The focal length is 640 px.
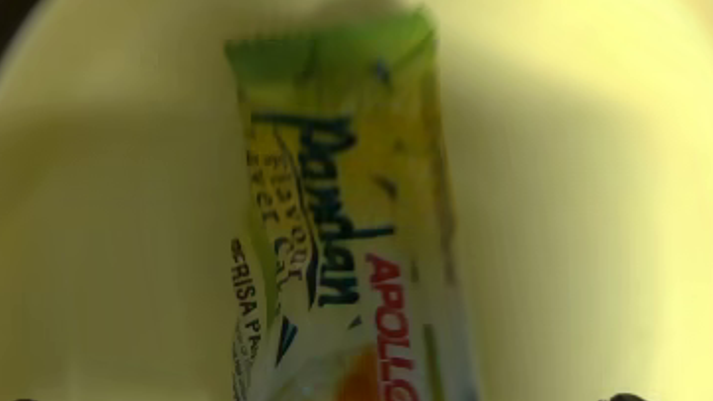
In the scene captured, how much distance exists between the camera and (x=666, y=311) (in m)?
0.137

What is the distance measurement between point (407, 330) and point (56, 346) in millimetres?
70

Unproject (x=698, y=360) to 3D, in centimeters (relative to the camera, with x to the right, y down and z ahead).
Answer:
(7.0, 3.3, 13.6)

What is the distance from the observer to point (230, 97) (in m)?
0.134

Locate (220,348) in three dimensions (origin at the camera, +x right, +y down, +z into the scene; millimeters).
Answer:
(-29, 31, 132)

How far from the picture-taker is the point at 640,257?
138 mm

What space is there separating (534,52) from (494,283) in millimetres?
50

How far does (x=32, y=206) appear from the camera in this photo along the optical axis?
12.5cm

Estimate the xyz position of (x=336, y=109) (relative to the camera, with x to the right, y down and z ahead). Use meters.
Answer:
(-0.004, -0.018, 0.128)

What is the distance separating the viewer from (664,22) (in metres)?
0.135

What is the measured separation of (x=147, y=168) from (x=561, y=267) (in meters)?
0.090

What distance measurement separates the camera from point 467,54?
0.140m

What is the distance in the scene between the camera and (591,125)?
5.52 inches

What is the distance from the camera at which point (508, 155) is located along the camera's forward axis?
5.52 inches

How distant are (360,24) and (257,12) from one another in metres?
0.022

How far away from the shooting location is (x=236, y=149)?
0.440ft

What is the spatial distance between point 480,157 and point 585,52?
0.102 ft

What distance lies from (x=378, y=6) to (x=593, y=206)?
0.063 metres
